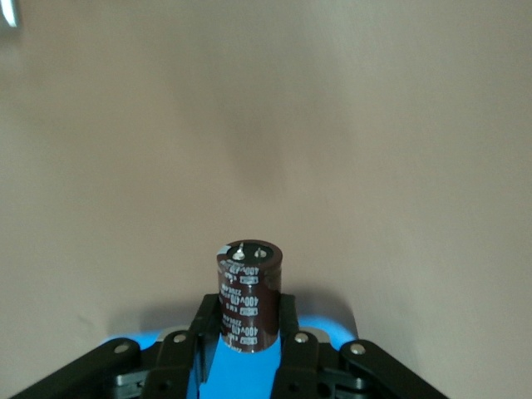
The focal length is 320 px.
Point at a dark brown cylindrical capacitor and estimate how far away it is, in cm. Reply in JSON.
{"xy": [248, 295], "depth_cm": 13.8}
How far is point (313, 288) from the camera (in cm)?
28.7
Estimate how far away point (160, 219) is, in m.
0.311
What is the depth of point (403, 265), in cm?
26.5
